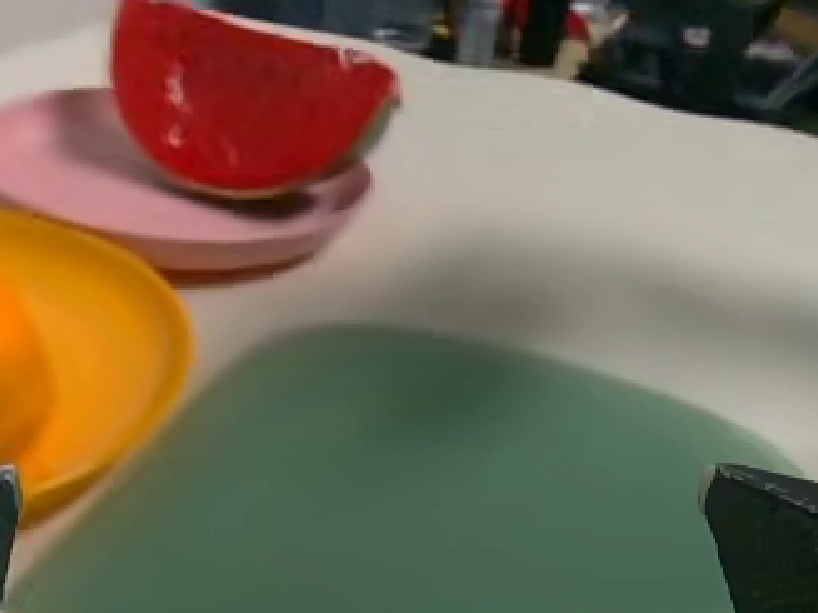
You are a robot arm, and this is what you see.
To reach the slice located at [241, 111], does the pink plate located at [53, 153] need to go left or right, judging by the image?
right
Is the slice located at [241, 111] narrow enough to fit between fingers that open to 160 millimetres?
yes
